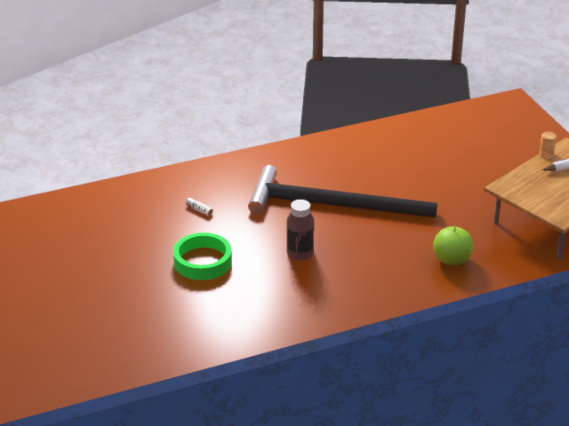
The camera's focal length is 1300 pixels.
The distance between the lens and the battery at (199, 207) is 2.20 meters.
The battery at (199, 207) and the point at (197, 325) are 0.29 meters apart.
The cylinder at (548, 145) lies at roughly 2.18 meters from the camera.
The 3D distance between the point at (240, 140) and the cylinder at (548, 145) comes to 2.01 meters.
The camera is separated from the point at (444, 19) by 4.76 meters.
Subtracting the depth of the point at (197, 325) from that of the point at (560, 122) gives 2.22 meters.
The z-distance from the camera to the point at (560, 221) is 2.06 meters.
From the camera, the point at (240, 140) is more distant than the point at (564, 163) by 1.94 meters.
